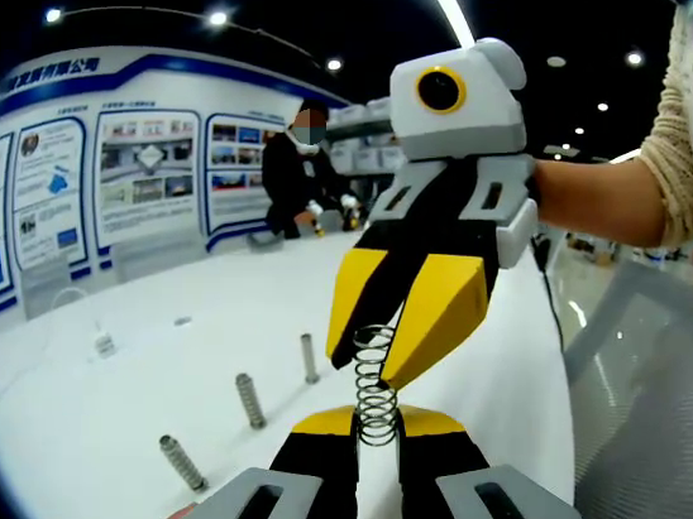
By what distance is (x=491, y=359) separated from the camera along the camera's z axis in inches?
11.08

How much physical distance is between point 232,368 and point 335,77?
3931mm

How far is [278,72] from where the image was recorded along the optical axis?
93.99 inches

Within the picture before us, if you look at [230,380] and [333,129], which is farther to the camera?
[333,129]

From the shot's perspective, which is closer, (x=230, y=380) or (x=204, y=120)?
(x=230, y=380)

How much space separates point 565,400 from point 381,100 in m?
2.867

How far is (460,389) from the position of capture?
238mm

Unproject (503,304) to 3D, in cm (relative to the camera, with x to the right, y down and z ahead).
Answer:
(29.7, 8.3, 44.0)

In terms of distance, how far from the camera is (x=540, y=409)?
0.179 meters

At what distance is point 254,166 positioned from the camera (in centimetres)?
242.3

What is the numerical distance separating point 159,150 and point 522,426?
241.3cm

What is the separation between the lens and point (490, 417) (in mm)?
190

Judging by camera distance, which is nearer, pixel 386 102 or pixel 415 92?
pixel 415 92

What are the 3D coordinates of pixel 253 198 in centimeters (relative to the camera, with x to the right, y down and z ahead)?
(-91.1, -59.9, 247.3)

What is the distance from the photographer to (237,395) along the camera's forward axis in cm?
24.5

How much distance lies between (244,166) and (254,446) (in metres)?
2.555

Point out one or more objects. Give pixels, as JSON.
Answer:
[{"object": "spring", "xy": [373, 373]}]

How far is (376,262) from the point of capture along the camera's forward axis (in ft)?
0.336
